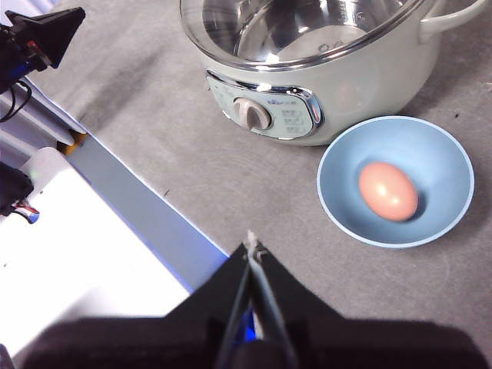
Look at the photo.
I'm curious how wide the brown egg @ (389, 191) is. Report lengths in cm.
Approximately 5.9cm.
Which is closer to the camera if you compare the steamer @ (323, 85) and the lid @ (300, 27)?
The steamer is nearer.
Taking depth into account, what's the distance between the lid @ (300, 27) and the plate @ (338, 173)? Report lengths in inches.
I'd say 8.7in.
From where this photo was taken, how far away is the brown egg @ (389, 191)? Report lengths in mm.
Approximately 304mm.
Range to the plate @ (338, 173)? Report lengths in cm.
About 33.5cm.
